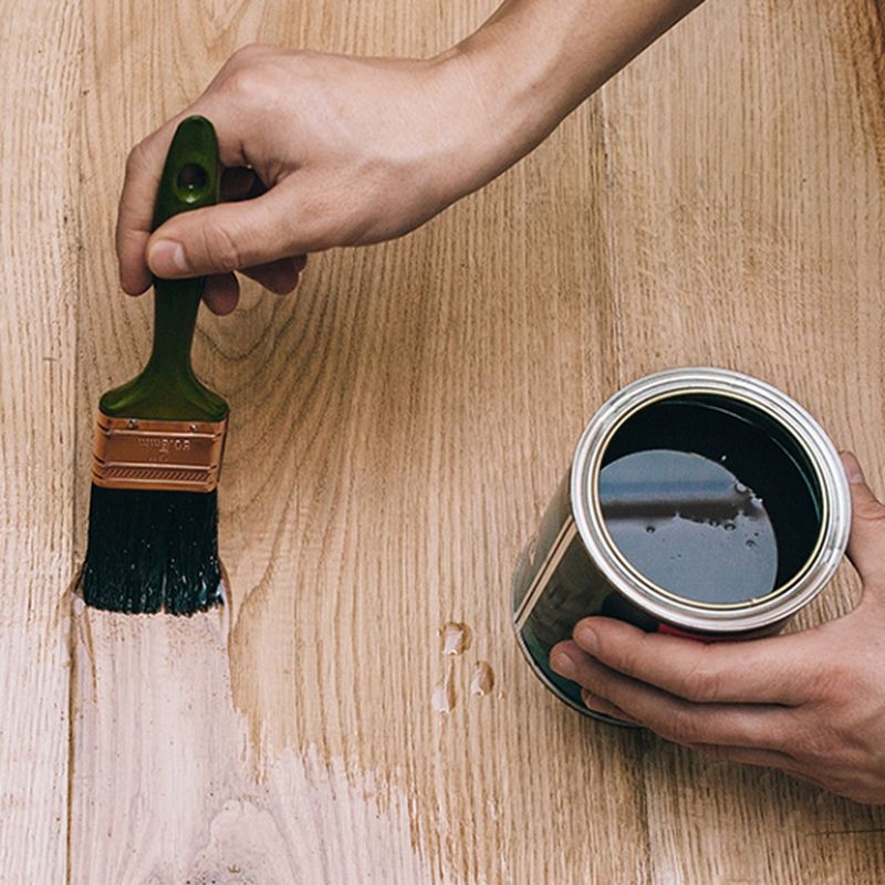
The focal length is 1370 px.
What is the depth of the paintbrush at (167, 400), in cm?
73.4
